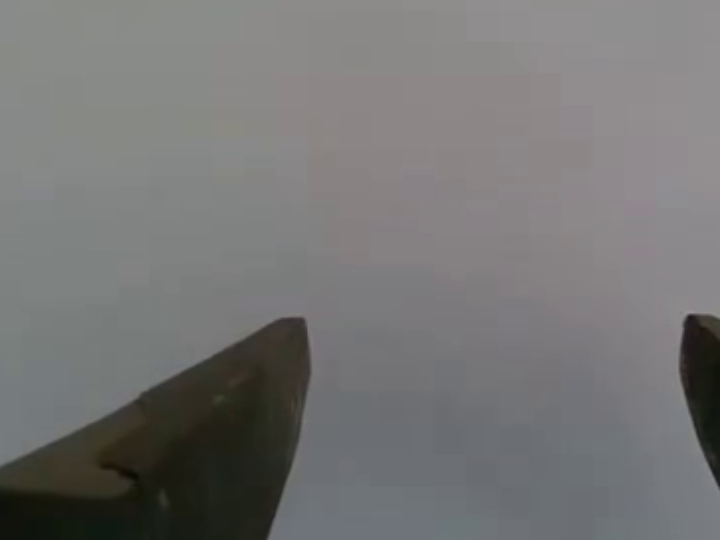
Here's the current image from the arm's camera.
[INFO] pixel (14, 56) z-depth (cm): 13.5
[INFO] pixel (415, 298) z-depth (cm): 13.2
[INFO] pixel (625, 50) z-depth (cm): 13.7
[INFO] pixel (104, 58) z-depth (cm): 13.5
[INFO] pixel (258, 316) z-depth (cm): 13.1
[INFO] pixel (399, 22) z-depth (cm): 13.7
